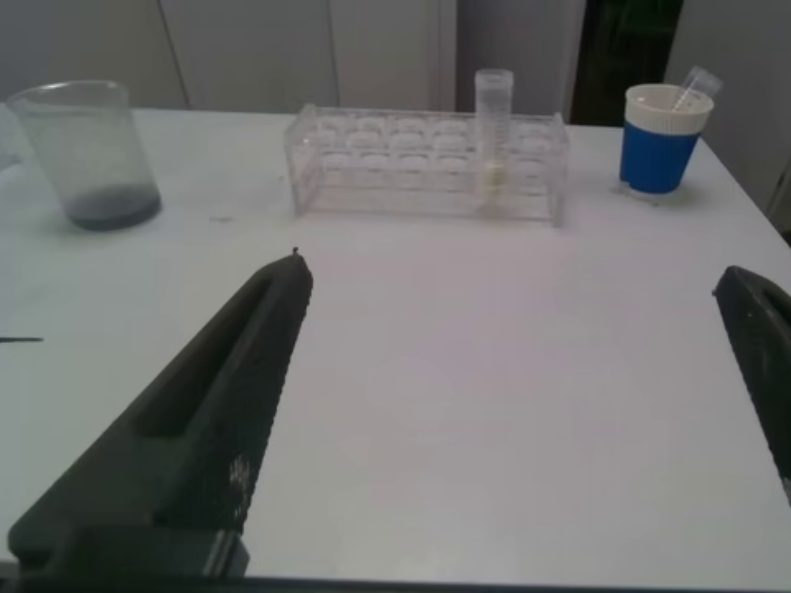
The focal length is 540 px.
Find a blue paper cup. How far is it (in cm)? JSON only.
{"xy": [661, 130], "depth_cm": 47.2}
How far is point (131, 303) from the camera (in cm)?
38.2
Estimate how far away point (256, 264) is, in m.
0.421
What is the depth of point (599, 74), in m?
2.774
